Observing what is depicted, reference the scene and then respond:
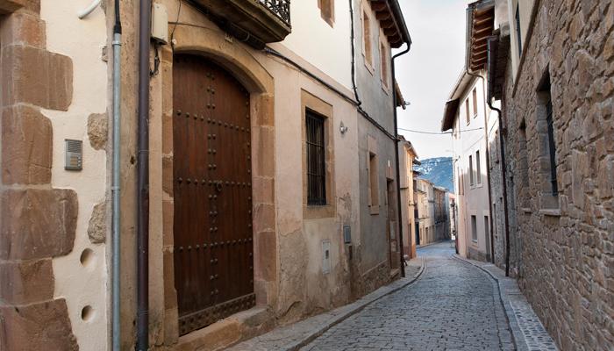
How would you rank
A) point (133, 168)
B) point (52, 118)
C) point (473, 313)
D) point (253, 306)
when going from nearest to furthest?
point (52, 118), point (133, 168), point (253, 306), point (473, 313)

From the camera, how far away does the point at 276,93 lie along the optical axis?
6586 millimetres

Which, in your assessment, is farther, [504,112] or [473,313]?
[504,112]

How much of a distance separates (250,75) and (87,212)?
2861 mm

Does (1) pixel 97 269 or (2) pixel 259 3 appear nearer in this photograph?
(1) pixel 97 269

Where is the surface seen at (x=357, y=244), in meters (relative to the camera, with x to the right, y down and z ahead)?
(0.90, 1.23, 9.61)

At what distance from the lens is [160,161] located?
4.39 m

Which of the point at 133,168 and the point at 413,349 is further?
the point at 413,349

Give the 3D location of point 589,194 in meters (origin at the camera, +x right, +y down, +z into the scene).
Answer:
(1.92, 0.13, 3.64)

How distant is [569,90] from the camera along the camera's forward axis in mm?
4043

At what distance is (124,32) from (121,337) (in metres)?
2.20

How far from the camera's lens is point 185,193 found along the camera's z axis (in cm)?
499

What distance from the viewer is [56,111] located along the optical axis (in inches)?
134

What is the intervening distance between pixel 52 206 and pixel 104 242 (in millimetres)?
500

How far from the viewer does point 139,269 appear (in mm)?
3955

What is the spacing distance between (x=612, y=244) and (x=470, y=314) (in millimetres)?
5366

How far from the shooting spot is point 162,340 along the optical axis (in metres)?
4.24

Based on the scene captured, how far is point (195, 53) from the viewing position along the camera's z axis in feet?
17.1

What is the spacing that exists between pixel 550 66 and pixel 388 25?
362 inches

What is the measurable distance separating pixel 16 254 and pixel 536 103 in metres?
5.47

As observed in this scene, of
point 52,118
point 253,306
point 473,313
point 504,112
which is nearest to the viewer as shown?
point 52,118

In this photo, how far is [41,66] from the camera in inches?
131

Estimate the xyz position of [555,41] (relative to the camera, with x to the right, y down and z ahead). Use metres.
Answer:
(2.06, -1.11, 4.45)
